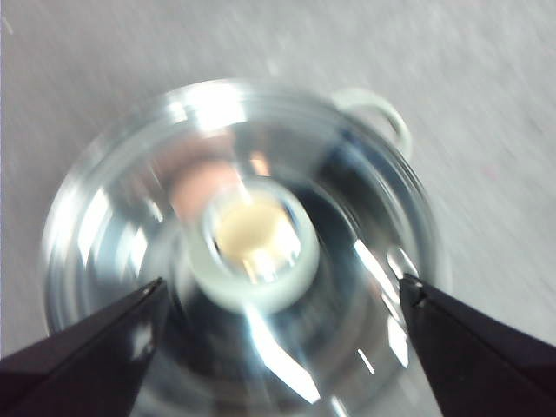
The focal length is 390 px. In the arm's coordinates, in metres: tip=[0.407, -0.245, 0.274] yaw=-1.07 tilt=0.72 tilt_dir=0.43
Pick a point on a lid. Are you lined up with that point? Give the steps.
Lid: pixel (246, 193)
Going straight down, the gripper lands at: (269, 339)
Error right in the image ≈ -0.017 m
Error up in the image ≈ 0.064 m
Image right, in the arm's axes = (cos(yaw), sin(yaw)) = (cos(-1.07), sin(-1.07)) = (0.480, -0.877)
Image up, in the arm's axes = (-sin(yaw), cos(yaw)) = (0.877, 0.480)
Move = error right · image right + error up · image up = -0.017 · (0.480, -0.877) + 0.064 · (0.877, 0.480) = (0.048, 0.046) m
Goal = tip + move = (0.407, -0.245) + (0.048, 0.046) = (0.455, -0.199) m
Distance to move = √(0.048² + 0.046²) = 0.066 m
Lined up (within 0.02 m)? 0.066 ≥ 0.02, so no
